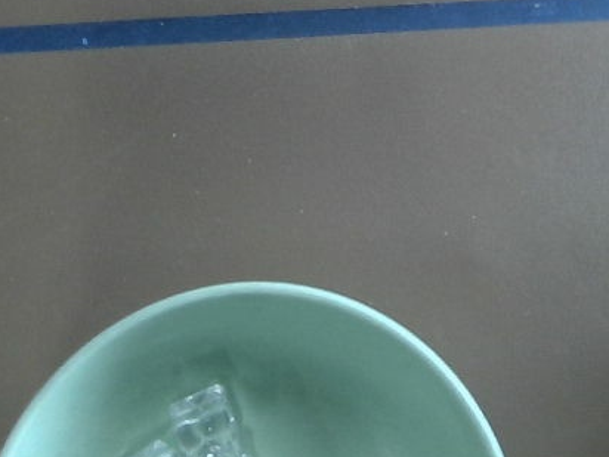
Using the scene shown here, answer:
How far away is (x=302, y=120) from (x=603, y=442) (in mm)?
149

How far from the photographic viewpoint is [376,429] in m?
0.218

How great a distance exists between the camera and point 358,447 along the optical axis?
0.220 metres

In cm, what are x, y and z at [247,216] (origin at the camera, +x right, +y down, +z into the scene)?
(-2.0, -0.4, 23.9)

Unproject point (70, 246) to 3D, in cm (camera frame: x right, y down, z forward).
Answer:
(-8.0, 0.6, 24.2)

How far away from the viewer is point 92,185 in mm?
243

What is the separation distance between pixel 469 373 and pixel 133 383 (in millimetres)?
108

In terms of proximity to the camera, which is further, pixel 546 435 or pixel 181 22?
pixel 181 22

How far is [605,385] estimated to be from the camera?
22.6 centimetres

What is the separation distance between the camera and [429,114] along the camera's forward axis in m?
0.239

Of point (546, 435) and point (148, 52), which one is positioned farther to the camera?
point (148, 52)

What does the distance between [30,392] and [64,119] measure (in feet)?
0.307

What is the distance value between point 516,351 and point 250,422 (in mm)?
91

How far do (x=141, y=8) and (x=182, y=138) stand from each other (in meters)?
0.051

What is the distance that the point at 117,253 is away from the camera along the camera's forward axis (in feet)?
0.789

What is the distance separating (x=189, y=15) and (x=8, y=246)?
0.102 meters

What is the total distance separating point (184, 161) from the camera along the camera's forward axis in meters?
0.242

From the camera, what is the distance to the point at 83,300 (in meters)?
0.239

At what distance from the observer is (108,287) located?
239 mm

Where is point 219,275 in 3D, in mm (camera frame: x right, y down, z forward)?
(-29, 16, 237)
